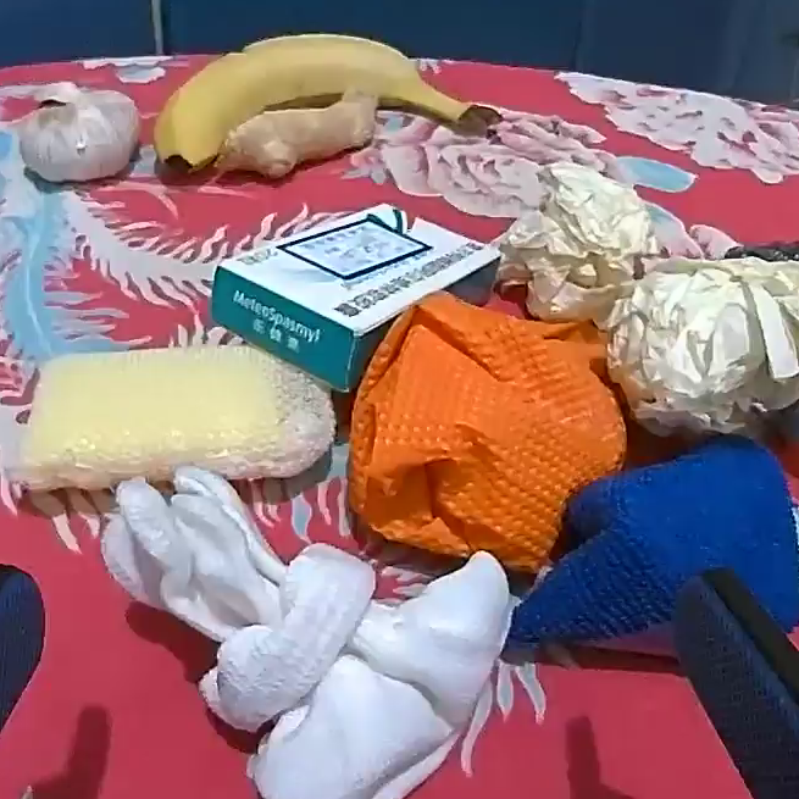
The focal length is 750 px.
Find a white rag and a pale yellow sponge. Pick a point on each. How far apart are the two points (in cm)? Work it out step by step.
White rag: pixel (336, 667), depth ≈ 13.2 cm
Pale yellow sponge: pixel (171, 417), depth ≈ 19.1 cm
Offset across the image ≈ 6.2 cm
Depth offset = 19.1 − 13.2 = 5.9 cm
Distance = √(offset across the image² + depth offset²) = √(6.2² + 5.9²) = 8.6 cm
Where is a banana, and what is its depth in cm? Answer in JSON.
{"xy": [299, 76], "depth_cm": 34.6}
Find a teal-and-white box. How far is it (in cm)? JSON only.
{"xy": [354, 283], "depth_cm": 21.2}
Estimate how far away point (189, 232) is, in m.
0.29
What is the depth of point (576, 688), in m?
0.16
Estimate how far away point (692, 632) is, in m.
0.10
